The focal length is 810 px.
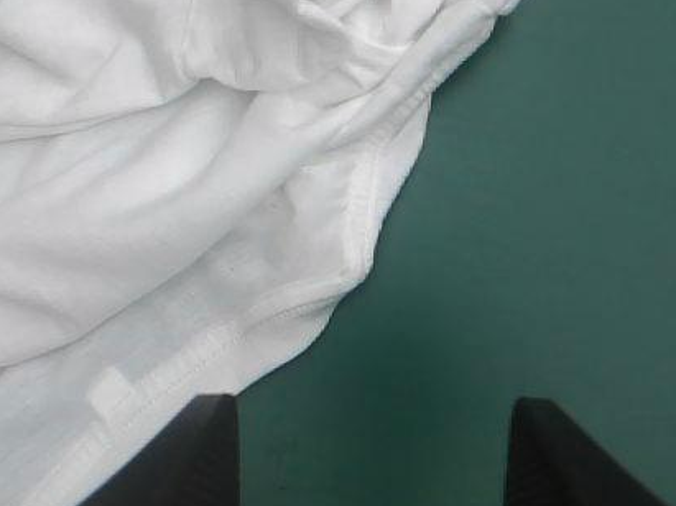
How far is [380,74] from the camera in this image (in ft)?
0.948

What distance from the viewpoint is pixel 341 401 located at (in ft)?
0.989

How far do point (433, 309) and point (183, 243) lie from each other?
0.095m

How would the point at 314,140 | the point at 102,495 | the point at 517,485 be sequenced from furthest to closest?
the point at 314,140
the point at 517,485
the point at 102,495

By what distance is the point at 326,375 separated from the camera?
0.302 meters

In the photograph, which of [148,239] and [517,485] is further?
[148,239]

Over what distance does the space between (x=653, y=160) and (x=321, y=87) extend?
127mm

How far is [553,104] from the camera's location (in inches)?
11.93

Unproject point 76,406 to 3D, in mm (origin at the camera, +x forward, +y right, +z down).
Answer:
(300, -95, 56)

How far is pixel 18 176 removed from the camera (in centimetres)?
30.7

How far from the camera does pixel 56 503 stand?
29.8 cm

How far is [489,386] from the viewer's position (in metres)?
0.299

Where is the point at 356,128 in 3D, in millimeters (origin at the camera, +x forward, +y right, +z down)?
(289, 6, -44)

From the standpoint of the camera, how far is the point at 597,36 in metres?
0.304

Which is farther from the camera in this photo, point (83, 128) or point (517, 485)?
point (83, 128)

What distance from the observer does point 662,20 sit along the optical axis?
30.3cm

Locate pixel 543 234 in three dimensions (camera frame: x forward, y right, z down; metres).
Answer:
(0.301, 0.077, -0.007)

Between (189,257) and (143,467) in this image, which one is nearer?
(143,467)

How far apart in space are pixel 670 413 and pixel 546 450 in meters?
0.220

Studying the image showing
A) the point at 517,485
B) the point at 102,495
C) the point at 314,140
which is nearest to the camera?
the point at 102,495

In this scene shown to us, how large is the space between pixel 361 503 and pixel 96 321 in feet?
0.385

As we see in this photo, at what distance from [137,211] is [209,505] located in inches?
8.33
